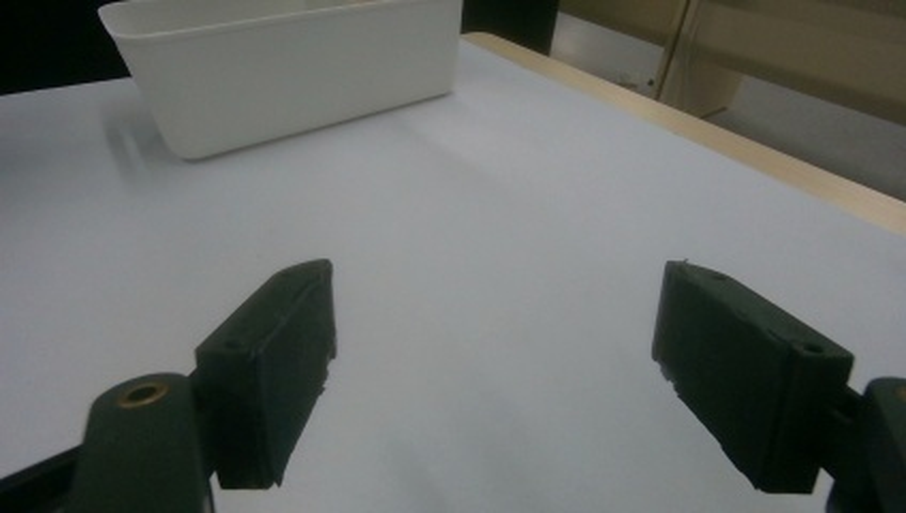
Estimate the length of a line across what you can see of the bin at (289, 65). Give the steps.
Actual span ~ 25.3 cm
Opposite edges: (135, 80), (451, 80)
Span in the image = 451 - 135 = 316 px
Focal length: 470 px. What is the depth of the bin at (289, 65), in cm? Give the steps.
Depth = focal length * actual span / span in the image = 470 * 25.3 / 316 = 37.6 cm
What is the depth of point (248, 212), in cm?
30.8
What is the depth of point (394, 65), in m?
0.396
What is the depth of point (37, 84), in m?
0.522
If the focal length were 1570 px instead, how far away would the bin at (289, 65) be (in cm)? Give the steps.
Depth = focal length * actual span / span in the image = 1570 * 25.3 / 316 = 125.7 cm
